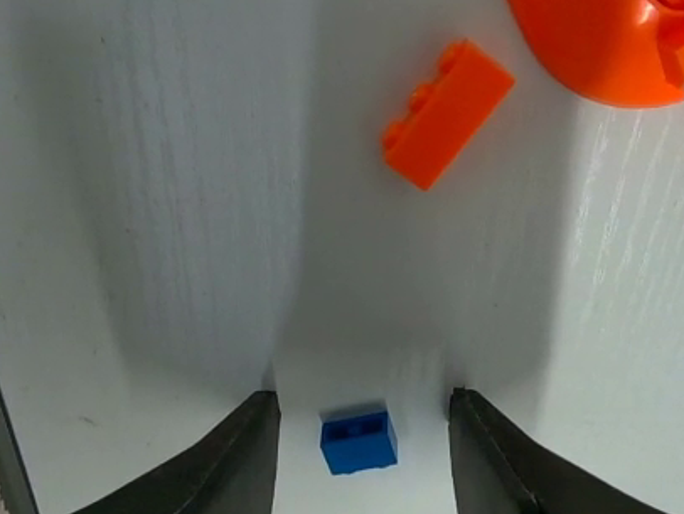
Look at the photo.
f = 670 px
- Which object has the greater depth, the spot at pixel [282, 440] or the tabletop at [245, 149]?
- The spot at pixel [282, 440].
